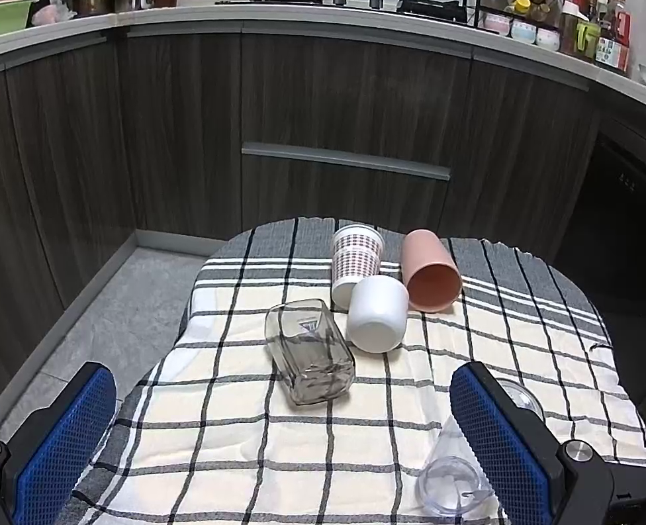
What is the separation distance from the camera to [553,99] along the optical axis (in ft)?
3.046

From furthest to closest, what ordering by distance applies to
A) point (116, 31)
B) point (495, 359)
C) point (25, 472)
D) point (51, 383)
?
point (116, 31) > point (51, 383) > point (495, 359) > point (25, 472)

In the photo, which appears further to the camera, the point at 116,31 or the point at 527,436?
the point at 116,31

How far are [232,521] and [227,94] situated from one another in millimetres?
1034

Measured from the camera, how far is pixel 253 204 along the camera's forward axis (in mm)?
1229

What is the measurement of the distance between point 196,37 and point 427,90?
0.636 m

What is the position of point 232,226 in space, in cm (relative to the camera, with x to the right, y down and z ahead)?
(-28.9, -11.6, 128.1)

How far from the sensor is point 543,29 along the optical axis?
106.0 cm

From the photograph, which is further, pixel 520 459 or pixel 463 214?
pixel 463 214

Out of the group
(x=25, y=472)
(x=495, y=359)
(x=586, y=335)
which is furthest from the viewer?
(x=586, y=335)

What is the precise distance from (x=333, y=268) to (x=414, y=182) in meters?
0.699

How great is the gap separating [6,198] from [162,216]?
24.91 inches

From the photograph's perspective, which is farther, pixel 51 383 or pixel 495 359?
pixel 51 383

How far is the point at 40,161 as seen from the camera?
770 mm

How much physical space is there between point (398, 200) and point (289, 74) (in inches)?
18.60

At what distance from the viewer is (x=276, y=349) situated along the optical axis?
16.30 inches

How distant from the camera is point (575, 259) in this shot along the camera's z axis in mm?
1040

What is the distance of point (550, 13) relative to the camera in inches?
42.56

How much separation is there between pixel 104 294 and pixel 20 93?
0.719 meters

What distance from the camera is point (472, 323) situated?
512 millimetres

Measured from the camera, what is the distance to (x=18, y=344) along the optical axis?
30.29 inches

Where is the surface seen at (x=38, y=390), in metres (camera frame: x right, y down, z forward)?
(-0.729, 0.345, 0.834)

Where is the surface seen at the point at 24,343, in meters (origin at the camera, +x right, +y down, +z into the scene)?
(-0.730, 0.208, 0.794)
